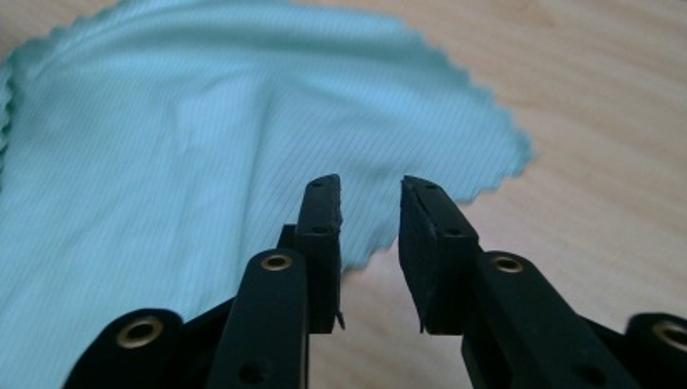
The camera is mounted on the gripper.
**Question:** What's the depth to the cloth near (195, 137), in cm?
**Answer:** 17.7 cm.

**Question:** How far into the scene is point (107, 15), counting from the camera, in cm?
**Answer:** 22.9 cm.

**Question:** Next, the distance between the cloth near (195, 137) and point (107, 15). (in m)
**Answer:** 0.128 m.

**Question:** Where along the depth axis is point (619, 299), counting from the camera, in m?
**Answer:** 0.133 m.

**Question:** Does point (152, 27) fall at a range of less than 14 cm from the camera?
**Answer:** No.

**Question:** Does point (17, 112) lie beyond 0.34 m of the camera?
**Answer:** No.

